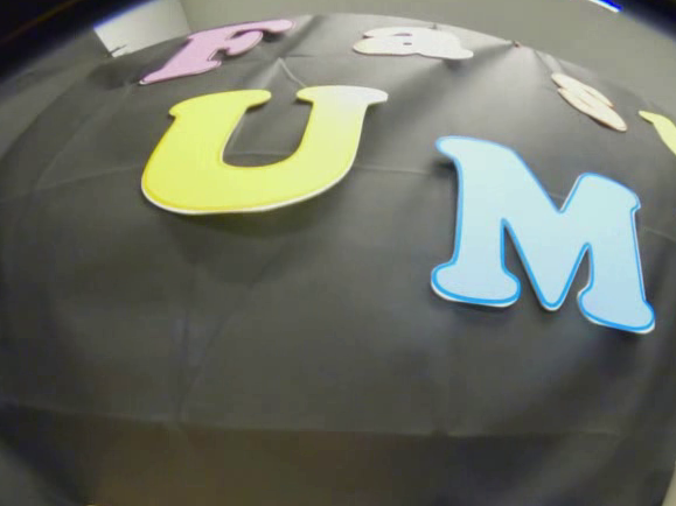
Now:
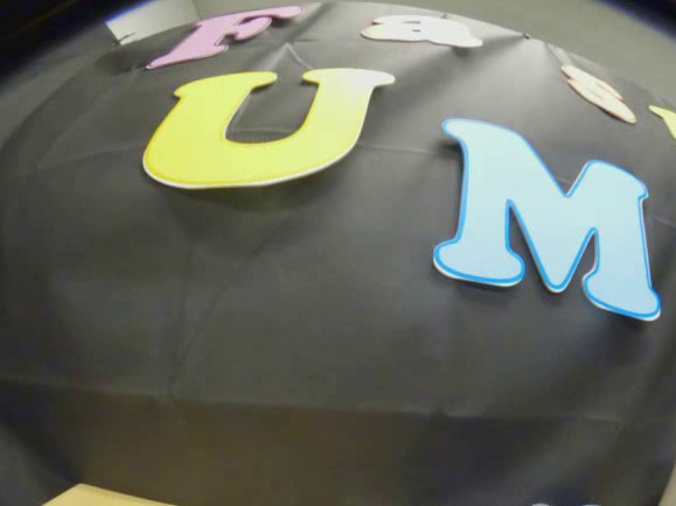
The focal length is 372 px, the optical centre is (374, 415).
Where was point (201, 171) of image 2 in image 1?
[200, 197]
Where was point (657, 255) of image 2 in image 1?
[651, 267]
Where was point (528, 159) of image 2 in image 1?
[521, 175]
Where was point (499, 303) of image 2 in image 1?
[496, 323]
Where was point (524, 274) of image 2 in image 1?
[520, 293]
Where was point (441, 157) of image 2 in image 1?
[436, 177]
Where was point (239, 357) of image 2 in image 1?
[245, 382]
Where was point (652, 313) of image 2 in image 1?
[646, 325]
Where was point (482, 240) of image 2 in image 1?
[478, 261]
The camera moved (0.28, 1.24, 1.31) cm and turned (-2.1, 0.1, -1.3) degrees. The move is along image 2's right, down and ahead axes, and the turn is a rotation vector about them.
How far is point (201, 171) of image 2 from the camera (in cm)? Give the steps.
Match in image 1: (200, 197)
Lens distortion: too large to triangulate
Depth ≈ 33.3 cm
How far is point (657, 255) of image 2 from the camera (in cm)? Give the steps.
Match in image 1: (651, 267)
Lens distortion: too large to triangulate
Depth ≈ 43.4 cm
